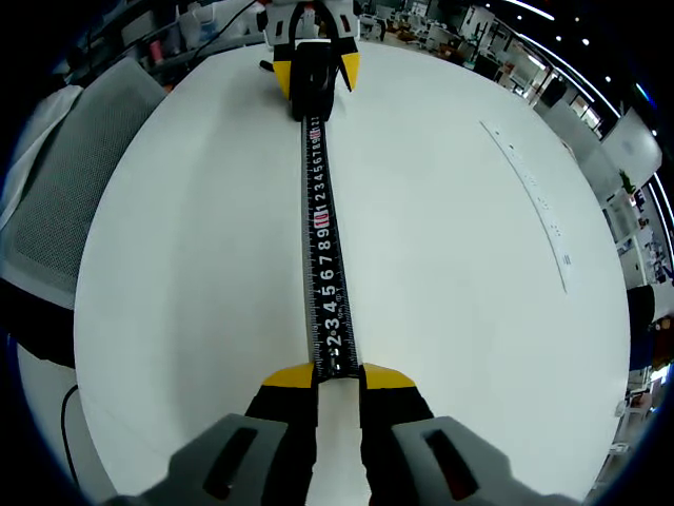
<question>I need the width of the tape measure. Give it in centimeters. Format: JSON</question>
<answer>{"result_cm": 2}</answer>
